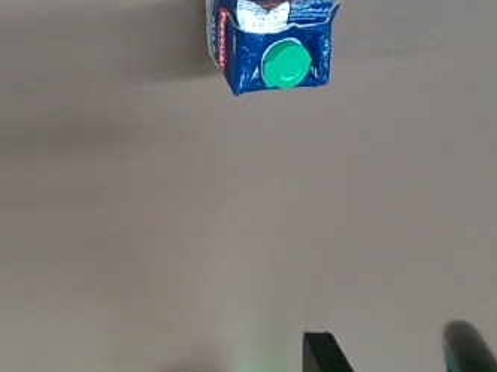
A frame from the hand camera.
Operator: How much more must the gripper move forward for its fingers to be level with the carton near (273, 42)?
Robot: Along where the gripper points, the separation between its tips and the carton near (273, 42) is 22.6 centimeters.
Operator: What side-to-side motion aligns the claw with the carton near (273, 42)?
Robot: Seen from the wrist camera, the carton near (273, 42) is offset from the fingertips by 8.0 centimeters right.
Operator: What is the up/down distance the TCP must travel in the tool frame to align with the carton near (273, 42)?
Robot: The up/down offset of the carton near (273, 42) from the tool axis, in the gripper frame, is 9.3 centimeters up.
